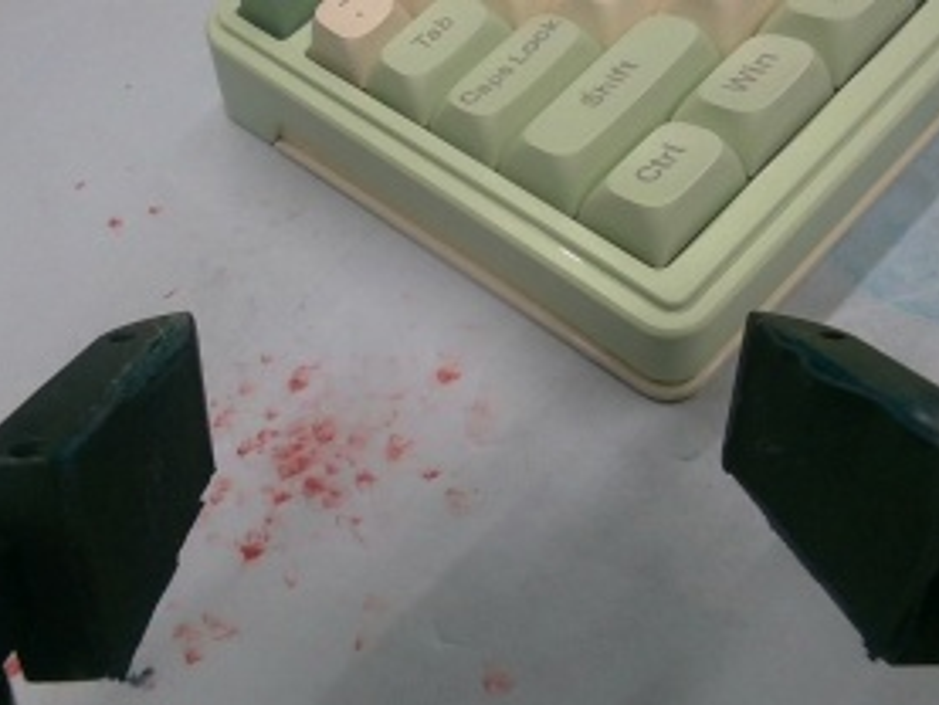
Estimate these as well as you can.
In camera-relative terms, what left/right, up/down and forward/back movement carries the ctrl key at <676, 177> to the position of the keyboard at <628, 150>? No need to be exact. left: 1 centimetre, up: 1 centimetre, forward: 1 centimetre
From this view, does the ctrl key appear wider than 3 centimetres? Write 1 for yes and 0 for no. 0
